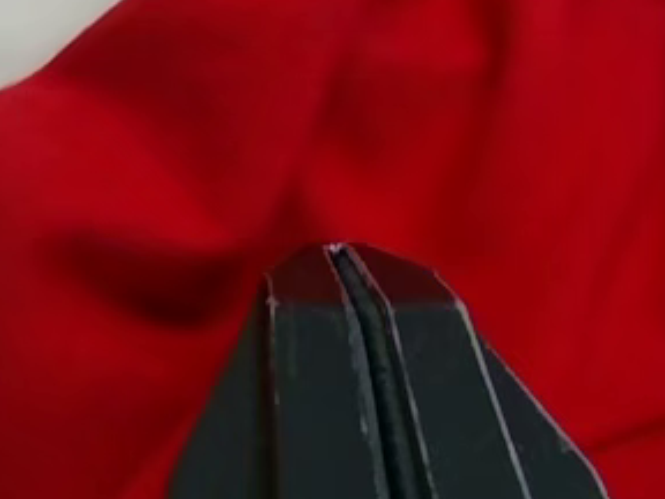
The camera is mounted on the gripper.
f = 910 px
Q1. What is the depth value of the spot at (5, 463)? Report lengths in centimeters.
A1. 8.3 centimeters.

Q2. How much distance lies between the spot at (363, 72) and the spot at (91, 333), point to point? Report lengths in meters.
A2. 0.047 meters.

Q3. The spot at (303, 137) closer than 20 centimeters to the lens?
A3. Yes.

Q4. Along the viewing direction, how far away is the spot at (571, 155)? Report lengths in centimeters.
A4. 11.3 centimeters.

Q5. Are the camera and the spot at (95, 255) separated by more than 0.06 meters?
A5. Yes.

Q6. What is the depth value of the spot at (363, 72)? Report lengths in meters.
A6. 0.111 meters.

